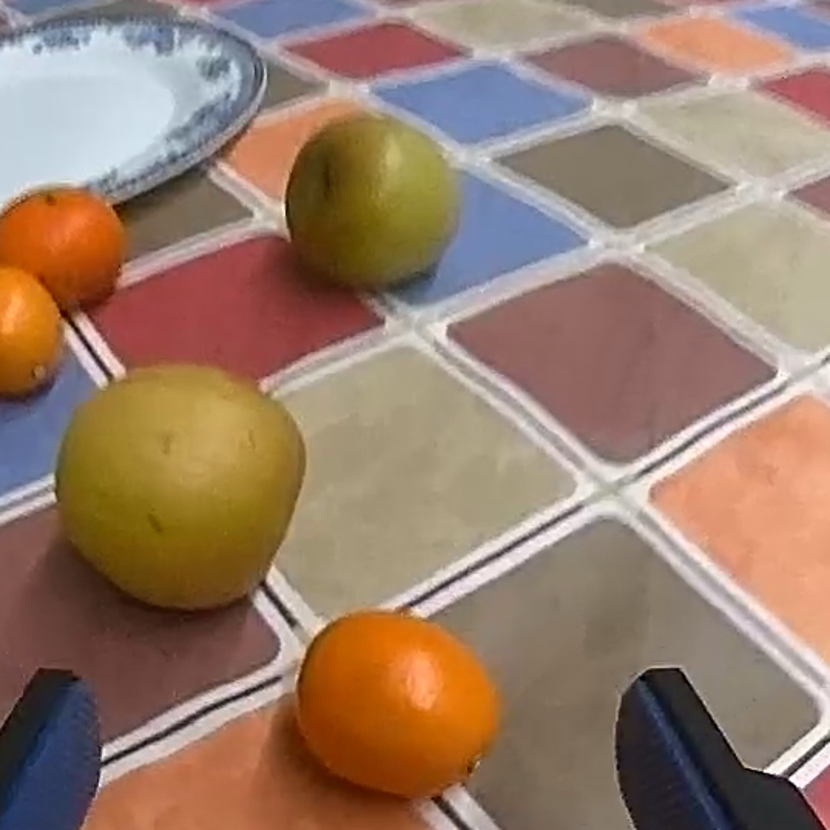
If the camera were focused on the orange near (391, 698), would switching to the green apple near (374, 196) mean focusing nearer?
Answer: no
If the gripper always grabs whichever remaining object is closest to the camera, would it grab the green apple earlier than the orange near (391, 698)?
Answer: no
